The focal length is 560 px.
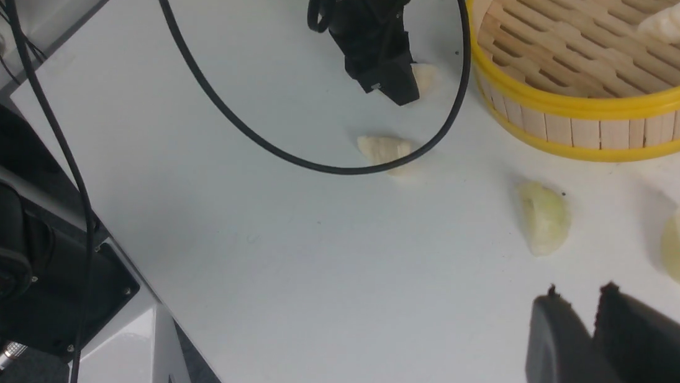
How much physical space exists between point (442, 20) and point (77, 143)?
46.0 cm

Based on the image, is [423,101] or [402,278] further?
[423,101]

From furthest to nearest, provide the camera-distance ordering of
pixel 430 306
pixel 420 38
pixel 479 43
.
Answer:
pixel 420 38, pixel 479 43, pixel 430 306

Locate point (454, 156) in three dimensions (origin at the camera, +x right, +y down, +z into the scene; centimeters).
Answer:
(9.6, -2.9, 47.0)

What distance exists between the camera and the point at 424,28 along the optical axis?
560 millimetres

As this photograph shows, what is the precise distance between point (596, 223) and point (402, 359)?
0.168 metres

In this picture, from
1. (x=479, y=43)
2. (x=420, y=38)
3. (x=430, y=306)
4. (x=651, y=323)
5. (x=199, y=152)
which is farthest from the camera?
(x=199, y=152)

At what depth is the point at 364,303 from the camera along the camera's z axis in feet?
1.431

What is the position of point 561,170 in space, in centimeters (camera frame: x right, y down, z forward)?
(16.8, -1.6, 42.4)

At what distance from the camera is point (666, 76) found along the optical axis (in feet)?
1.292

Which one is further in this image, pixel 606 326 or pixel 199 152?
pixel 199 152

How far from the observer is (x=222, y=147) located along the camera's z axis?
0.595 m

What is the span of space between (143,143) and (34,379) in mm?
1312

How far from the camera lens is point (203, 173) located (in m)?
0.586

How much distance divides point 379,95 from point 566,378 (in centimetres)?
47.2

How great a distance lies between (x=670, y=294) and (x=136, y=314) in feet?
1.466

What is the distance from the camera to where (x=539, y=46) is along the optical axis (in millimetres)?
453

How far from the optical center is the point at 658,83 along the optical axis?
1.292 ft

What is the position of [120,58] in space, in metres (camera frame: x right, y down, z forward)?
(-0.291, -0.176, 0.765)

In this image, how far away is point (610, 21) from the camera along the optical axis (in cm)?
43.6

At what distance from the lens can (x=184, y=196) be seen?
58.1cm

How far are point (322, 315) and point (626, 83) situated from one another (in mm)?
286

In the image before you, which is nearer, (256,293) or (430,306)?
(430,306)
